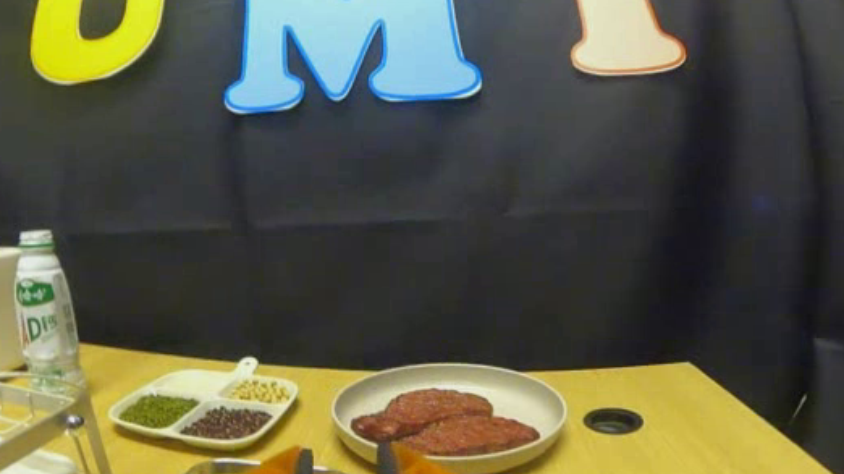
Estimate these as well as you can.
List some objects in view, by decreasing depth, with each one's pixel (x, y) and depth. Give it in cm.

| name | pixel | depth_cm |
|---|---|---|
| white divided dish | [206, 387] | 50.2 |
| white plastic bottle | [49, 337] | 45.5 |
| raw meat patty | [408, 413] | 43.2 |
| raw meat patty | [468, 434] | 38.0 |

